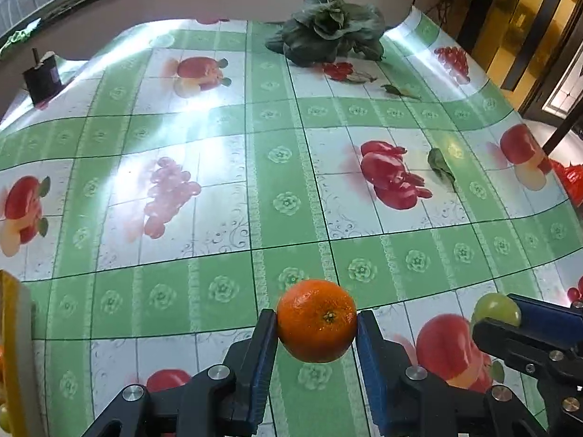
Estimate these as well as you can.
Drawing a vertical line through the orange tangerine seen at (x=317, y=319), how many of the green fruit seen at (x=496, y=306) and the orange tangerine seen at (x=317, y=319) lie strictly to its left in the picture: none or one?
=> None.
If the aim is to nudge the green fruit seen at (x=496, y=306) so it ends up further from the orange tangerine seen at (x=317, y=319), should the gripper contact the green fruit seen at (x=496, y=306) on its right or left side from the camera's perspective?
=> Left.
